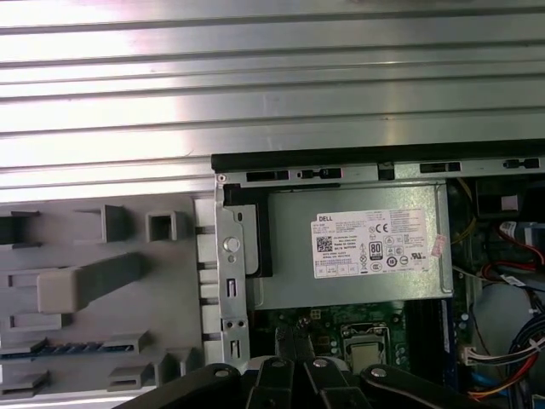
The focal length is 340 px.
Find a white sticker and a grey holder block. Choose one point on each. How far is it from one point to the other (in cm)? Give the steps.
White sticker: pixel (373, 242), depth ≈ 22.4 cm
Grey holder block: pixel (66, 290), depth ≈ 23.1 cm
Gap in the image plane ≈ 21.1 cm
Depth gap = 23.1 - 22.4 = 0.7 cm
Total distance = √(gap in the image plane² + depth gap²) = √(21.1² + 0.7²) = 21.1 cm
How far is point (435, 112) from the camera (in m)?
0.388
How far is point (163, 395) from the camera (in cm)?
8.9
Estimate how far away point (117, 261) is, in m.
0.322
